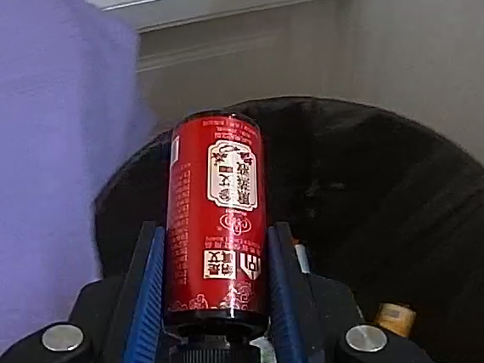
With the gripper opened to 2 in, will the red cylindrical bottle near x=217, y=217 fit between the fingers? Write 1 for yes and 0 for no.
1
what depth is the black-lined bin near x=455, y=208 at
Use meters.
0.319 m
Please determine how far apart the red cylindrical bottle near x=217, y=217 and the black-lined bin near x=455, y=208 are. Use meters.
0.263 m
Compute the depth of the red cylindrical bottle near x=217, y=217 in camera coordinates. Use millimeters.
113 mm
